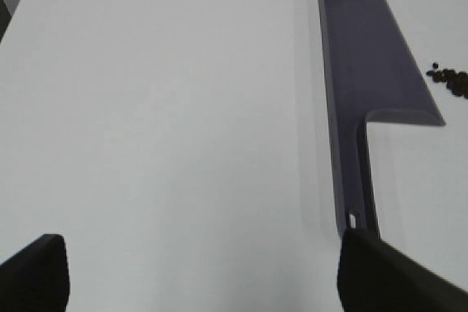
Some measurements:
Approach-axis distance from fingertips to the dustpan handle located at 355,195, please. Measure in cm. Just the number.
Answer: 20.4
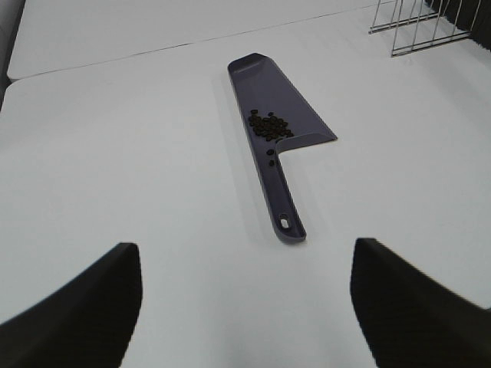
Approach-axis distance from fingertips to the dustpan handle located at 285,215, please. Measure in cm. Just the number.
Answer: 26.3
